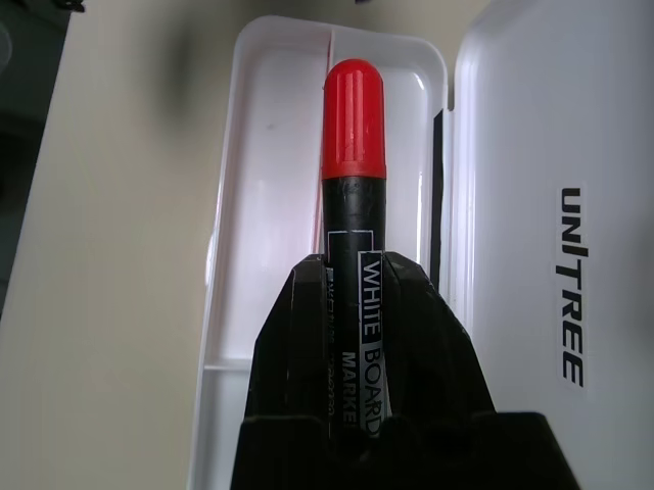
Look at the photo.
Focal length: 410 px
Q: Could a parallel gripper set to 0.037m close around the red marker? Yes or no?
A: Yes.
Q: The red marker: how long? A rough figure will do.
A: 0.10m.
